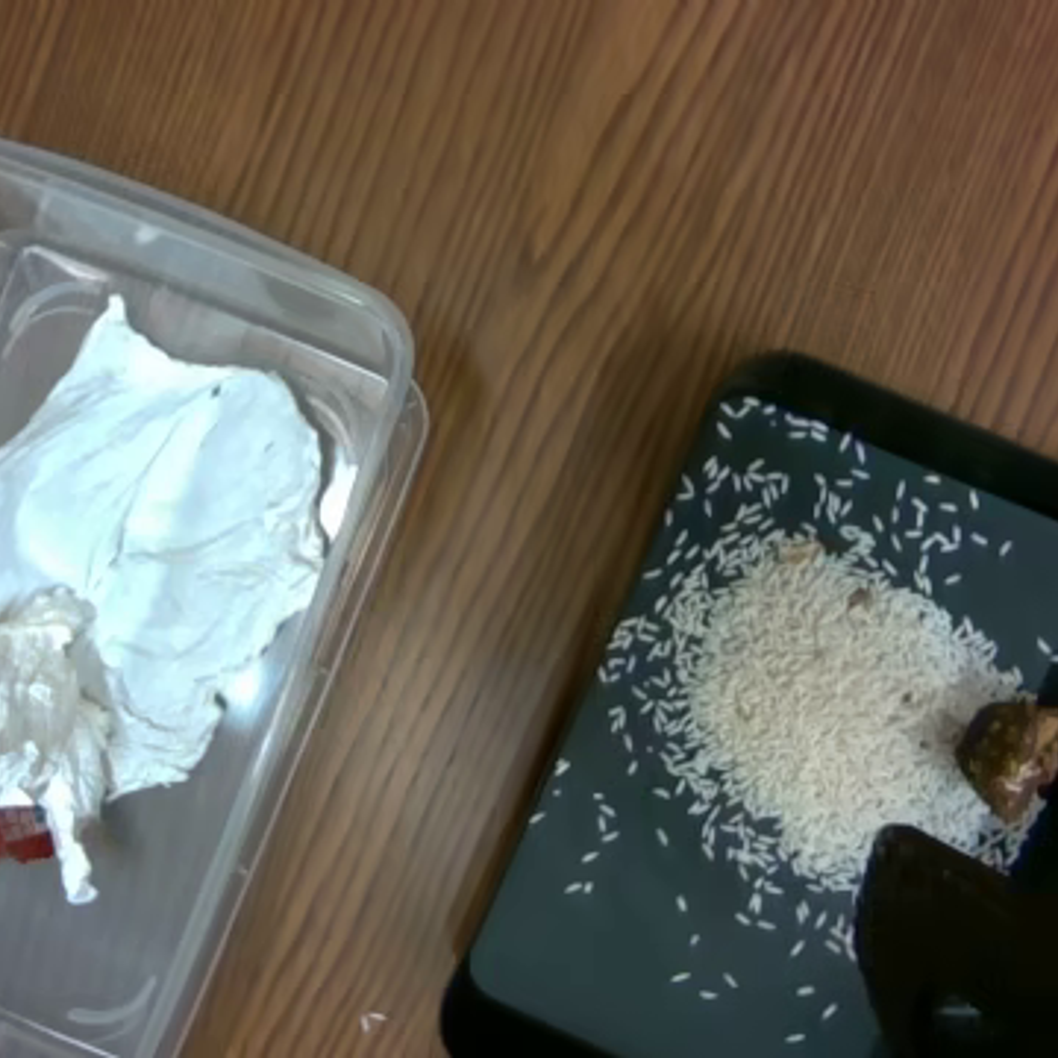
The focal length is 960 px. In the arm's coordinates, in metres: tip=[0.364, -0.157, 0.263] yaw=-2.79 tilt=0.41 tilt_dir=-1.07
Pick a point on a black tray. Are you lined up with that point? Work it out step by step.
Black tray: pixel (565, 988)
Where the gripper would land: (448, 600)
Offset right in the image: about 0.046 m
Offset up in the image: about -0.148 m
Image right, in the arm's axes = (cos(yaw), sin(yaw)) = (cos(-2.79), sin(-2.79)) = (-0.939, -0.344)
Image up, in the arm's axes = (-sin(yaw), cos(yaw)) = (0.344, -0.939)
Move = offset right * image right + offset up * image up = 0.046 * (-0.939, -0.344) + (-0.148) * (0.344, -0.939) = (-0.094, 0.123) m
New position = tip + move = (0.364, -0.157) + (-0.094, 0.123) = (0.270, -0.034) m
Distance to move = sqrt((-0.094)^2 + 0.123^2) = 0.155 m
Lined up (within 0.02 m)? 0.155 >= 0.02, so no
